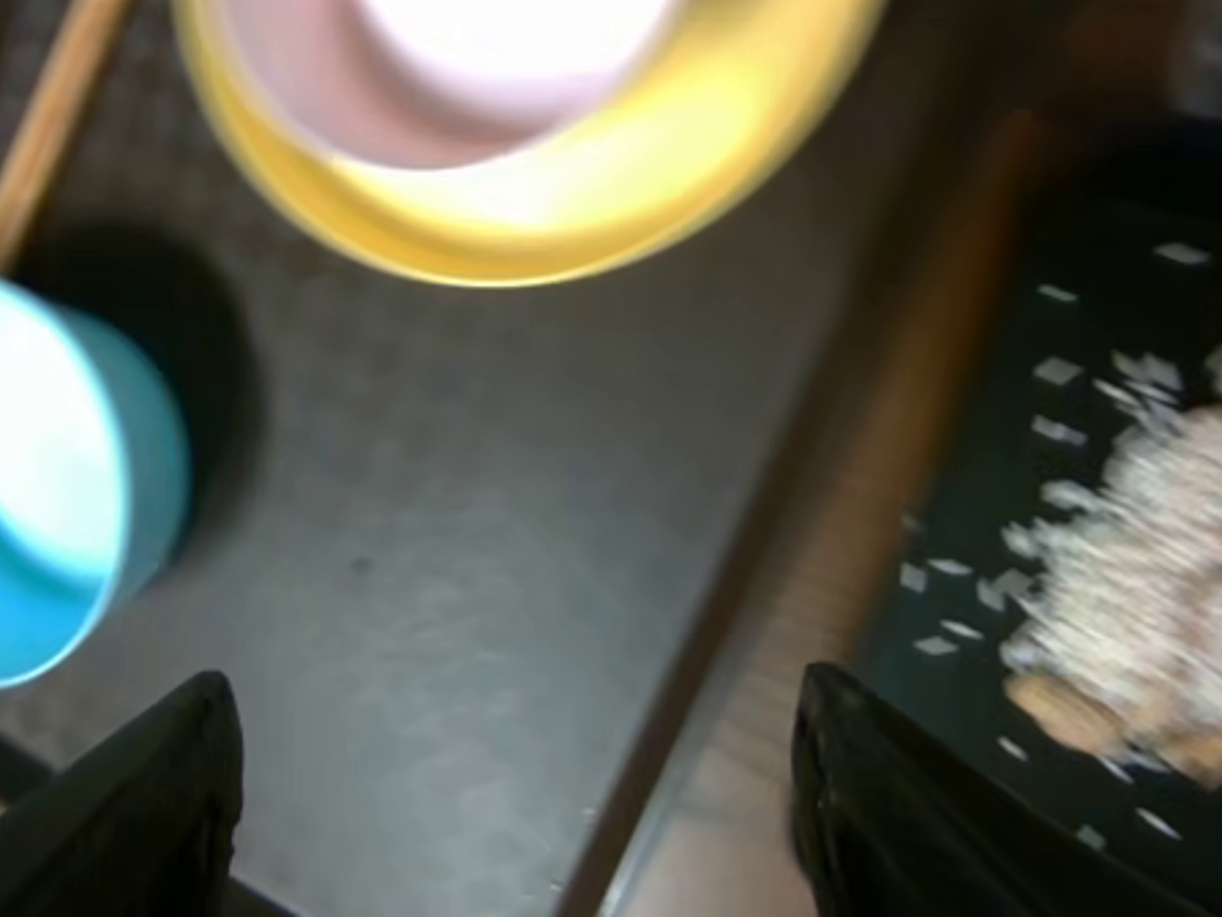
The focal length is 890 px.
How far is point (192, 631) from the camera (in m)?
0.288
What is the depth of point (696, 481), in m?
0.240
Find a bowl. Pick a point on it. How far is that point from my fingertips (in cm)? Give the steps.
Where the fingertips would meet: at (497, 746), depth: about 9.5 cm
Bowl: at (432, 45), depth: about 24.6 cm
Ahead = object depth - fingertip depth = 24.6 - 9.5 = 15.1 cm
Right of the fingertips: about -1.8 cm
Down from the fingertips: about -14.0 cm
Distance = sqrt(ahead^2 + right^2 + down^2) = sqrt(15.1^2 + (-1.8)^2 + (-14.0)^2) = 20.7 cm
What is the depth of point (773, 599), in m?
0.237
